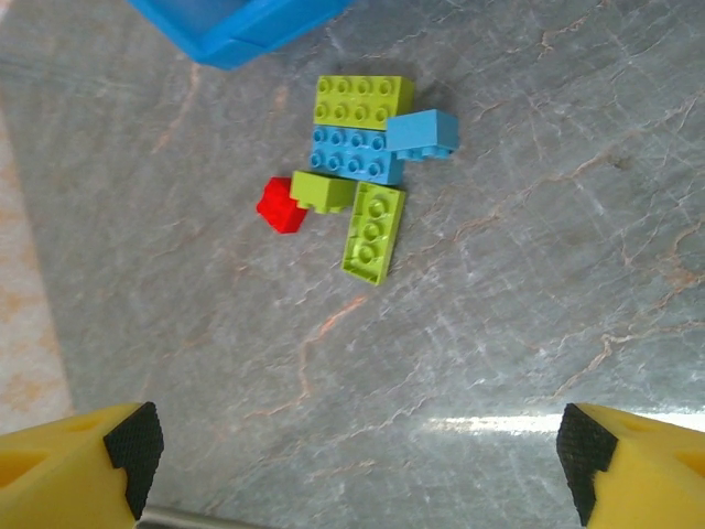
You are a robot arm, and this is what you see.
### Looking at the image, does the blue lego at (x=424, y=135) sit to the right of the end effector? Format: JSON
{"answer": true}

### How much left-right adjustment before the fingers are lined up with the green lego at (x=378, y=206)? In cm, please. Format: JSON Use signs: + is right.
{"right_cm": 1.4}

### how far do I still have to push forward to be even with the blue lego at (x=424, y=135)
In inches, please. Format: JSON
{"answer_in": 6.9}

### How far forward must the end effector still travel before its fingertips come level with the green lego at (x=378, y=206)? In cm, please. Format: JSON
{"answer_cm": 20.5}

